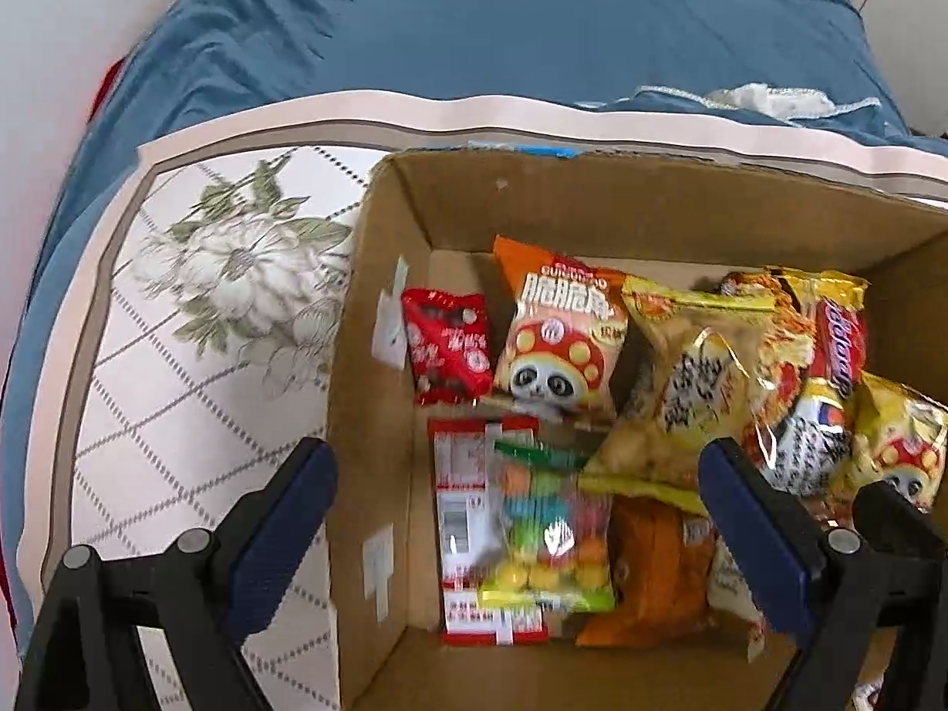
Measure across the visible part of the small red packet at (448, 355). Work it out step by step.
Real span ≈ 6.4 cm
Endpoints: (443, 290), (452, 403)
Apparent span = √((452 - 443)² + (403 - 290)²) = 113 px
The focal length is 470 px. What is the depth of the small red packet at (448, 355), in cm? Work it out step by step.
Distance = focal length · real span / apparent span = 470 · 6.4 / 113 = 26.6 cm
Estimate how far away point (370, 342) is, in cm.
20.8
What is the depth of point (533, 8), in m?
0.673
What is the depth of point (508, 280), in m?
0.256
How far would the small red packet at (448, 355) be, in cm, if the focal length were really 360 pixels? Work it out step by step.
Distance = focal length · real span / apparent span = 360 · 6.4 / 113 = 20.4 cm
